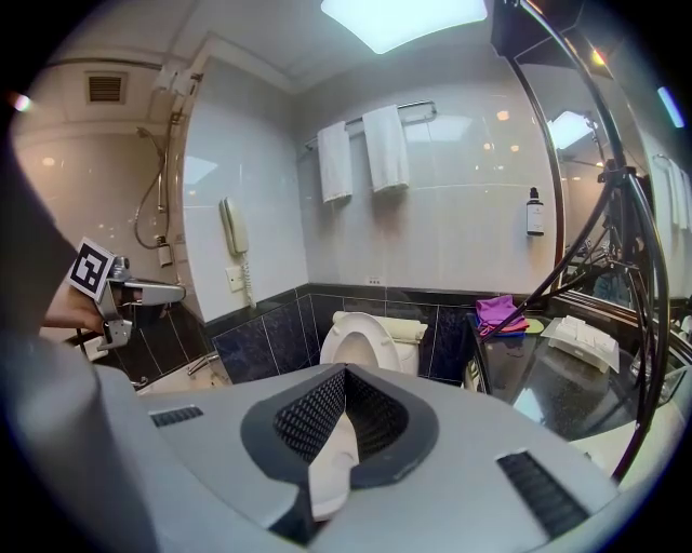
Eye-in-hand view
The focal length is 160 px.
I'm trying to figure out if the spot at [475, 194] or the spot at [338, 201] is closer to the camera. Which?

spot at [475, 194]

How far does the seat seen at [362, 340] lie from the point of view of this shot, in millimetres? Digits only.

597

Distance from camera to the spot at [453, 232]: does it exceed 700 millimeters?

no

camera to the spot at [255, 268] distance pls
Measure in millimetres. Digits only.

648

